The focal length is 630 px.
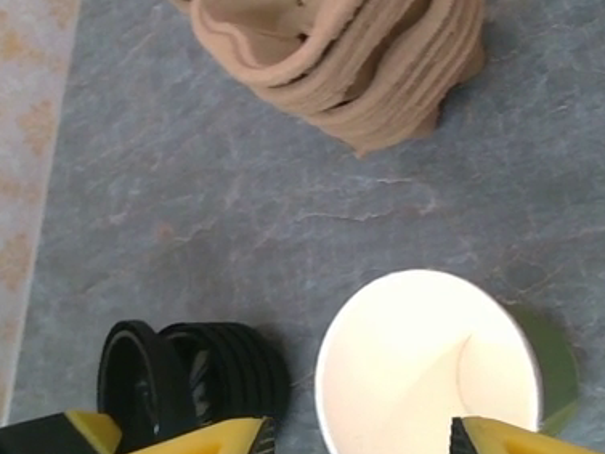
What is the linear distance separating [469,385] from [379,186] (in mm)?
127

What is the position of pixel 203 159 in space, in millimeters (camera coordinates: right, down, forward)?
(-74, -51, 476)

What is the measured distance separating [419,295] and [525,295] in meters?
0.088

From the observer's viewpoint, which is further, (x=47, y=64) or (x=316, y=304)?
(x=47, y=64)

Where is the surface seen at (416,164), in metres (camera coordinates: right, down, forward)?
(0.067, -0.037, 0.362)

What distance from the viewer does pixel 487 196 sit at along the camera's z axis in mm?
332

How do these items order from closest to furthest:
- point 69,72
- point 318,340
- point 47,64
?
point 318,340 < point 69,72 < point 47,64

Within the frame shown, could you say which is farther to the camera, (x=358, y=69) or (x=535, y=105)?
(x=535, y=105)

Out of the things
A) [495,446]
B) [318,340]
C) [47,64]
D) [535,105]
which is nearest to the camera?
[495,446]

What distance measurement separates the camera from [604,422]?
27.9cm

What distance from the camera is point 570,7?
1.041 feet

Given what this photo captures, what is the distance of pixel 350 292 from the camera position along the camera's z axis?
37.7 centimetres

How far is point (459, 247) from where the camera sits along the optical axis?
337 millimetres

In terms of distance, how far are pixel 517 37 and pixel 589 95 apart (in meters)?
0.055

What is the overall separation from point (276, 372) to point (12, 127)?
17.42 inches

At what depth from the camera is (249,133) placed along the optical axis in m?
0.450

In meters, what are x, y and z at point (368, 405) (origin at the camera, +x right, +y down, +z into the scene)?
(0.028, 0.074, 0.260)

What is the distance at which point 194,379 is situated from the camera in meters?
0.376

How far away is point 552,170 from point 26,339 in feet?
1.577

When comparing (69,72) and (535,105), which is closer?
(535,105)

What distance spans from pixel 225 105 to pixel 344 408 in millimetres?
283

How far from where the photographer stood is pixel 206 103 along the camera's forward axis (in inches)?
19.06

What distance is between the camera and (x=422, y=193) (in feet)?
1.170
